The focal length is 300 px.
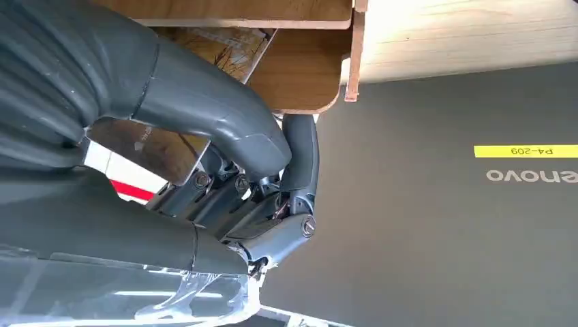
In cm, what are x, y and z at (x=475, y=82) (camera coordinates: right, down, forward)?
(17.8, -8.1, 28.0)

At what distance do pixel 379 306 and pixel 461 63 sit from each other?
0.784ft

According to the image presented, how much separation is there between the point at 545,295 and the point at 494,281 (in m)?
0.02

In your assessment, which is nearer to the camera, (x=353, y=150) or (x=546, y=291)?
(x=546, y=291)

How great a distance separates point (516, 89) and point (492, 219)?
140mm

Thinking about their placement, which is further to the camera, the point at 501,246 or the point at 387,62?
the point at 387,62

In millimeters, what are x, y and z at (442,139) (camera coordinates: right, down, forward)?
(129, -22, 249)

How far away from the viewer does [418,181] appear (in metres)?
0.23

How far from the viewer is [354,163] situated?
0.26 meters

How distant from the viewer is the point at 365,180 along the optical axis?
0.25m

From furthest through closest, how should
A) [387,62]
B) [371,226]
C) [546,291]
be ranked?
[387,62], [371,226], [546,291]

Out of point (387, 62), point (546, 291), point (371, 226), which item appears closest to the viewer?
point (546, 291)

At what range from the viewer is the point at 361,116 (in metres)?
0.30

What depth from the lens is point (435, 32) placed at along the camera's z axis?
0.26 metres

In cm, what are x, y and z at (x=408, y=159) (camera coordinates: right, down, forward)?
(9.9, -0.5, 24.6)

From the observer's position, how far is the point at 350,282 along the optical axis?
0.20 m

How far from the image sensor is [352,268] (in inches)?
7.90

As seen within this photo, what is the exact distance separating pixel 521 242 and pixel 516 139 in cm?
8.9

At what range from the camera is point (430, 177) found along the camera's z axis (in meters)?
0.23

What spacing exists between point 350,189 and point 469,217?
0.09 m

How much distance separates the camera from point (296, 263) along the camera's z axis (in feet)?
0.71

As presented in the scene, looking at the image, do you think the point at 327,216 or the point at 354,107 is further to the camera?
the point at 354,107

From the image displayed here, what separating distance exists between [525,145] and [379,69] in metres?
0.15
